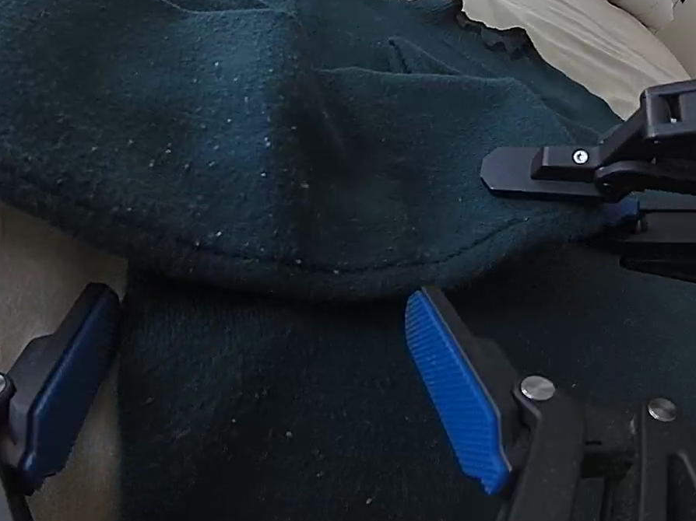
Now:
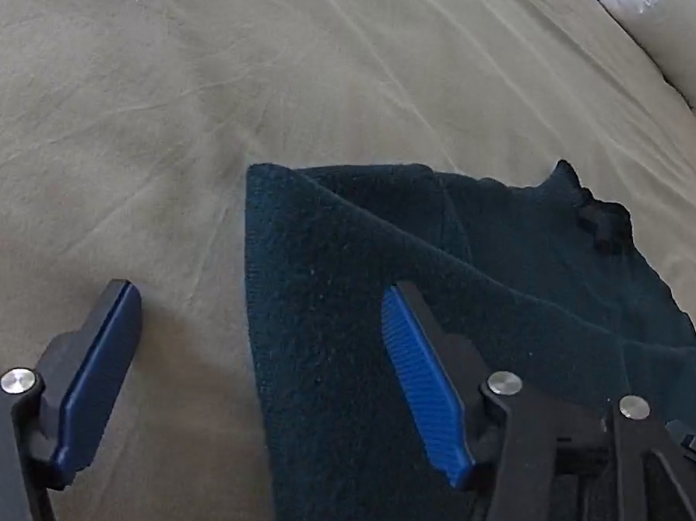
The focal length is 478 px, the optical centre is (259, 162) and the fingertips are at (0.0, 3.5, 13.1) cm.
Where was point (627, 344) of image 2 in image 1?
[557, 116]
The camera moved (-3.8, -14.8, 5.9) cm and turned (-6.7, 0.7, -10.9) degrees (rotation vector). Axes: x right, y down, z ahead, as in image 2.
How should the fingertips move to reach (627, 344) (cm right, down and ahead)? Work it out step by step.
Match in image 1: (557, 116)
Lens distortion: too large to triangulate
Estimated depth ≈ 20.8 cm
Right of the camera ≈ 22.1 cm
Down from the camera ≈ 11.0 cm
From the fingertips = (right, down, depth) - fingertips = (22.1, 11.0, 20.8) - (0.0, 3.5, 13.1) = (22.1, 7.5, 7.7) cm
Between the fingers? no
